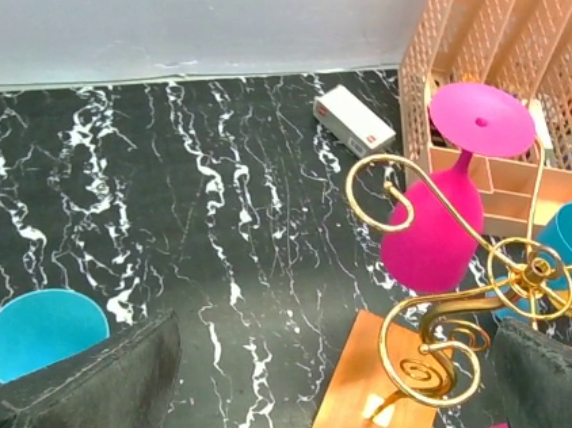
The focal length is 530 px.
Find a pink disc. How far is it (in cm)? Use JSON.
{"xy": [476, 115], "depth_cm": 36.8}
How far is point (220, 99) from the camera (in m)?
0.771
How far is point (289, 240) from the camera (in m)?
0.673
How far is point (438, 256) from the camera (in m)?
0.439
